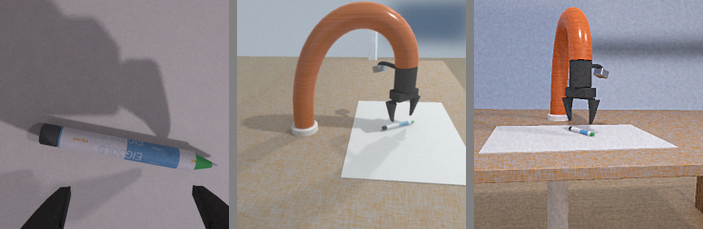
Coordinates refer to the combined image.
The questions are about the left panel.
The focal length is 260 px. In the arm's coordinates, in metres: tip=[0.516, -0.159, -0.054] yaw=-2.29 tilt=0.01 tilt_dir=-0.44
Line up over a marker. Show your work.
Marker: at (121, 148)
Going straight down, the gripper lands at: (128, 157)
Gap right in the image: about -0.006 m
Gap up in the image: about 0.016 m
Image right, in the arm's axes = (cos(yaw), sin(yaw)) = (cos(-2.29), sin(-2.29)) = (-0.659, -0.752)
Image up, in the arm's axes = (-sin(yaw), cos(yaw)) = (0.752, -0.659)
Move = gap right * image right + gap up * image up = -0.006 * (-0.659, -0.752) + 0.016 * (0.752, -0.659) = (0.016, -0.006) m
Goal = tip + move = (0.516, -0.159) + (0.016, -0.006) = (0.532, -0.165) m
Distance to move = sqrt(0.016^2 + (-0.006)^2) = 0.017 m
Lined up before moving (within 0.02 m)? 0.017 < 0.02, so yes
